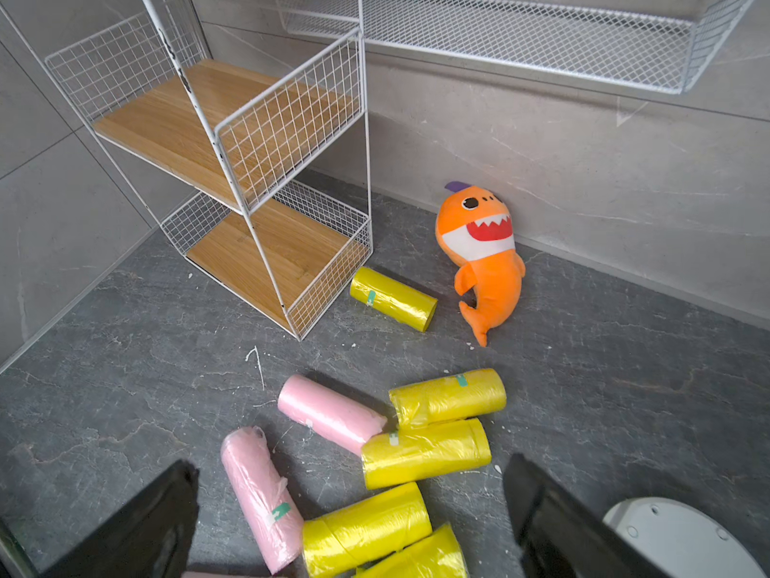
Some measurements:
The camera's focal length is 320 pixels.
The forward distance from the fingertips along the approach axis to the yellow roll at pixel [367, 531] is 13.2 centimeters.
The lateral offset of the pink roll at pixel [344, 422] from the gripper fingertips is 1.9 centimeters left.
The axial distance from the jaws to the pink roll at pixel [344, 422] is 22.0 centimeters.
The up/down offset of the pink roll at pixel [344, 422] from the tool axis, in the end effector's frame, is 22.0 centimeters down.
